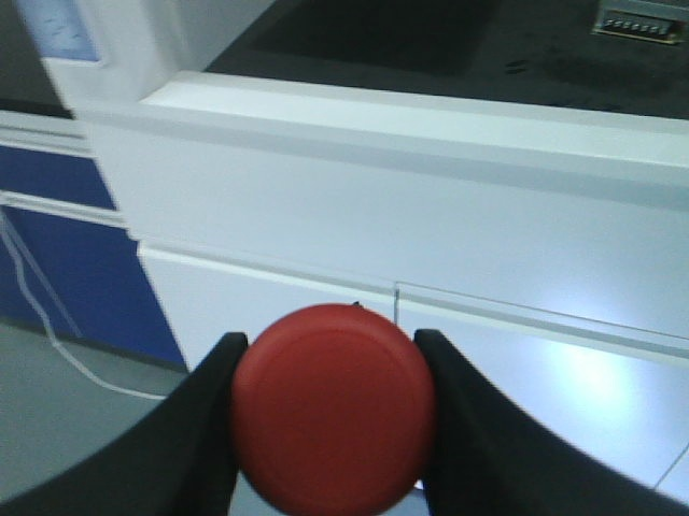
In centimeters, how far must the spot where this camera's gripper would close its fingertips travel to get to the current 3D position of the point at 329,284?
55.5

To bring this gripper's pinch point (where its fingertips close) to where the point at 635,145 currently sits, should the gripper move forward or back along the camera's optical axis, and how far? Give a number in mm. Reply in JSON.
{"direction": "forward", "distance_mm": 313}

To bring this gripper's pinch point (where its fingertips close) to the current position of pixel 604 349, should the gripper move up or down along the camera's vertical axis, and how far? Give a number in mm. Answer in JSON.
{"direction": "down", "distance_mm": 92}

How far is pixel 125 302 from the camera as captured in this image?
3.833 ft

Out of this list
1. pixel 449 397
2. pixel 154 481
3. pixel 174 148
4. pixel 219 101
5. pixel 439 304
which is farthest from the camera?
pixel 439 304

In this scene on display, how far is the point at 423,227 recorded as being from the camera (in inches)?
21.98

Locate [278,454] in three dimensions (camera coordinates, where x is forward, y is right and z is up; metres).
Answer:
(0.091, -0.009, -0.038)

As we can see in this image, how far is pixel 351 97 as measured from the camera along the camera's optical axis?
0.523 meters

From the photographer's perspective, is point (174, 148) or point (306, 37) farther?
point (306, 37)

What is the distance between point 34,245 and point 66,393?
0.437 m

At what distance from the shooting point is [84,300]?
1221 mm

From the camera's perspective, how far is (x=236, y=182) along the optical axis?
60.8 centimetres

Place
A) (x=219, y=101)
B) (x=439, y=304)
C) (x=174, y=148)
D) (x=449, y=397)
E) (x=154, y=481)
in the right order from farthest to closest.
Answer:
(x=439, y=304) → (x=174, y=148) → (x=219, y=101) → (x=449, y=397) → (x=154, y=481)

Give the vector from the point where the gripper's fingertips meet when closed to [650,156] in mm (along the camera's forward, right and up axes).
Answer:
(305, 252, 93)

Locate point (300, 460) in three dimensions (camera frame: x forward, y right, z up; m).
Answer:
(0.091, -0.005, -0.039)

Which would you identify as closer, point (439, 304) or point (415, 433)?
point (415, 433)

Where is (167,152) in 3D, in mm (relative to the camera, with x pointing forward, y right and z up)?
(608, -188, 95)

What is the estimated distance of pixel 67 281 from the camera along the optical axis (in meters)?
1.186

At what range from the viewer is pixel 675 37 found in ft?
1.956

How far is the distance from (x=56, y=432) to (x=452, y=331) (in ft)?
3.482

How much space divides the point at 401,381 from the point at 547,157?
40.7cm

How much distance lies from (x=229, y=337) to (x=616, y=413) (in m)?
0.666

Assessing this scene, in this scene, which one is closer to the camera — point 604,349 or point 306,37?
point 604,349

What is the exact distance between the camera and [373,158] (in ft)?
1.702

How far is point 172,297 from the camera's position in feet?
2.699

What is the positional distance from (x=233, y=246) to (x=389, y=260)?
0.212m
